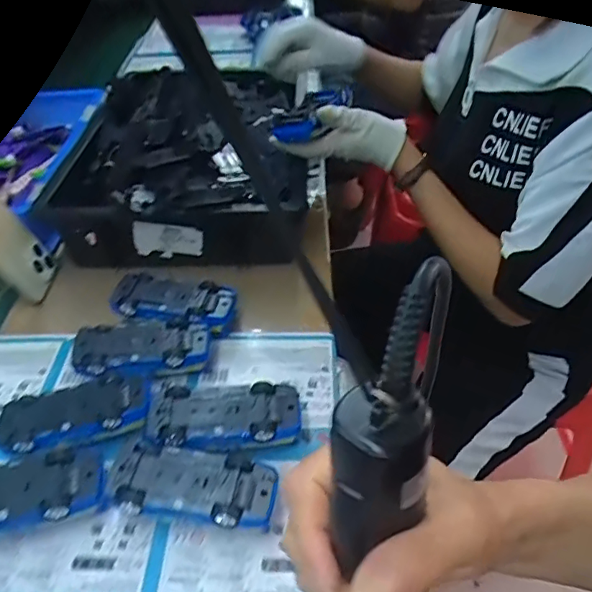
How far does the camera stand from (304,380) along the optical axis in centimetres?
51.3

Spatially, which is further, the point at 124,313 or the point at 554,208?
the point at 124,313

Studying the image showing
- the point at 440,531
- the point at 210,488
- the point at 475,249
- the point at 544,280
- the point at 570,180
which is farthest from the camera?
the point at 475,249

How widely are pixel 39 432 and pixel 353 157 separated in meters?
0.47

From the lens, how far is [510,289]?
55.4cm

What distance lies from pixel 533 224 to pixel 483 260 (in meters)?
0.08

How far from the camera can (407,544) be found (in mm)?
194

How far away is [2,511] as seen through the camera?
0.39 m

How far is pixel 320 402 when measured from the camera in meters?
0.49

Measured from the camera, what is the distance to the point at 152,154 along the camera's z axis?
656 millimetres

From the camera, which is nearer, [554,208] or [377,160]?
[554,208]

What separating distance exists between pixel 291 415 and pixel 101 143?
477 millimetres

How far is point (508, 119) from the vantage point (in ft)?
1.95

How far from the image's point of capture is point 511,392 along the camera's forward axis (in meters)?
0.76

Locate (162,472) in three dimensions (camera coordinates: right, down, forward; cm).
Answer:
(-10.5, 13.9, 40.4)

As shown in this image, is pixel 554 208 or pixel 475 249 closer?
pixel 554 208

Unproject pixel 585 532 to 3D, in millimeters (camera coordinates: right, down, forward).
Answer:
(170, 139, 303)

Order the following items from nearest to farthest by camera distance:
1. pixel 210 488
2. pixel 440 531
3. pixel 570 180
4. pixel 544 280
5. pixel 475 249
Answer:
pixel 440 531 → pixel 210 488 → pixel 570 180 → pixel 544 280 → pixel 475 249

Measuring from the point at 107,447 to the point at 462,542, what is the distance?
34.1 centimetres

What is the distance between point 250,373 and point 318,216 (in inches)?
12.38

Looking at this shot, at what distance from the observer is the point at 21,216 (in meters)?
0.62

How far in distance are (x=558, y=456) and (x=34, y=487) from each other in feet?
3.91

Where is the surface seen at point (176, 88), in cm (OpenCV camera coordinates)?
(-19.0, -32.8, 82.9)
